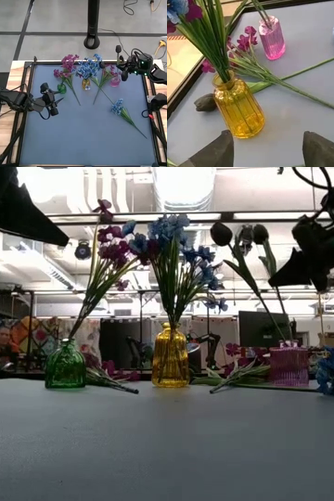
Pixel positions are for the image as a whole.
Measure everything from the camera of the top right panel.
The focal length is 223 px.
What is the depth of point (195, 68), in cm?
55.6
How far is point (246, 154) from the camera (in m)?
0.35
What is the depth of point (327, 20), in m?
0.53
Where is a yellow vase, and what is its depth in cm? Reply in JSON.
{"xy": [238, 107], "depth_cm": 33.3}
